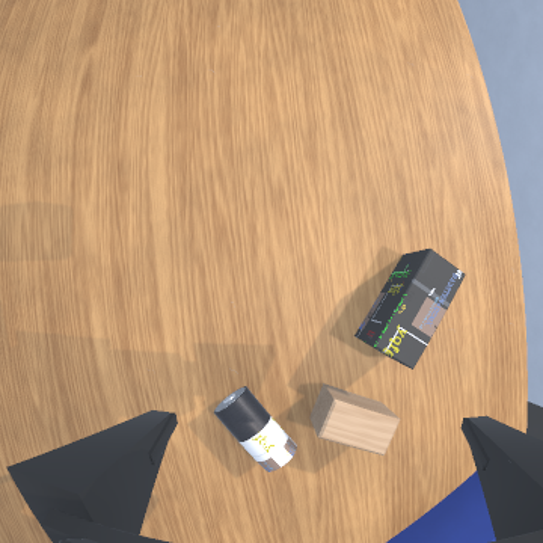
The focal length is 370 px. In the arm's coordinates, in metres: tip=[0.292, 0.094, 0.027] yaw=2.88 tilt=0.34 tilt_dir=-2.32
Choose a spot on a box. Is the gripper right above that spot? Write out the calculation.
Box: at (411, 306)
Spot straight below the gripper: (287, 353)
Gap right in the picture ≈ 0.063 m
Gap up in the picture ≈ 0.031 m
Picture right, in the arm's axes = (cos(yaw), sin(yaw)) = (cos(2.88), sin(2.88)) = (-0.966, 0.259)
Picture up, in the arm's axes = (-sin(yaw), cos(yaw)) = (-0.259, -0.966)
Move = gap right × picture right + gap up × picture up = 0.063 × (-0.966, 0.259) + 0.031 × (-0.259, -0.966) = (-0.069, -0.014) m
New position = tip + move = (0.292, 0.094) + (-0.069, -0.014) = (0.223, 0.080) m
Distance to move = √((-0.069)² + (-0.014)²) = 0.070 m
Lined up (within 0.02 m)? 0.070 ≥ 0.02, so no
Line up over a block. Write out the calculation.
Block: at (353, 420)
Spot straight below the gripper: (287, 353)
Gap right in the picture ≈ 0.034 m
Gap up in the picture ≈ -0.032 m
Picture right, in the arm's axes = (cos(yaw), sin(yaw)) = (cos(2.88), sin(2.88)) = (-0.966, 0.259)
Picture up, in the arm's axes = (-sin(yaw), cos(yaw)) = (-0.259, -0.966)
Move = gap right × picture right + gap up × picture up = 0.034 × (-0.966, 0.259) + (-0.032) × (-0.259, -0.966) = (-0.025, 0.040) m
New position = tip + move = (0.292, 0.094) + (-0.025, 0.040) = (0.267, 0.134) m
Distance to move = √((-0.025)² + 0.040²) = 0.047 m
Lined up before moving (within 0.02 m)? 0.047 ≥ 0.02, so no
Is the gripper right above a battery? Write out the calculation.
Battery: at (255, 429)
Spot straight below the gripper: (287, 353)
Gap right in the picture ≈ -0.021 m
Gap up in the picture ≈ -0.041 m
Picture right, in the arm's axes = (cos(yaw), sin(yaw)) = (cos(2.88), sin(2.88)) = (-0.966, 0.259)
Picture up, in the arm's axes = (-sin(yaw), cos(yaw)) = (-0.259, -0.966)
Move = gap right × picture right + gap up × picture up = -0.021 × (-0.966, 0.259) + (-0.041) × (-0.259, -0.966) = (0.031, 0.034) m
New position = tip + move = (0.292, 0.094) + (0.031, 0.034) = (0.323, 0.128) m
Distance to move = √(0.031² + 0.034²) = 0.046 m
Lined up (within 0.02 m)? 0.046 ≥ 0.02, so no
